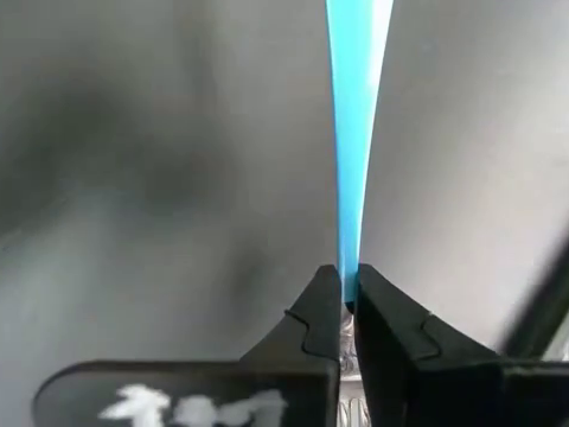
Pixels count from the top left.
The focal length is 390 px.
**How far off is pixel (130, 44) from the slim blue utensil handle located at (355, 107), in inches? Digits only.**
3.2

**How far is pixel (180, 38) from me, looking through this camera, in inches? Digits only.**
4.9

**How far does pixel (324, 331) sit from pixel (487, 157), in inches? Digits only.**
7.5

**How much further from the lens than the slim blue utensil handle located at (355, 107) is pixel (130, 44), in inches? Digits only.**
1.7

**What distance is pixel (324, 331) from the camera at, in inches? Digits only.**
2.6

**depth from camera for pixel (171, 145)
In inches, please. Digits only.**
5.2

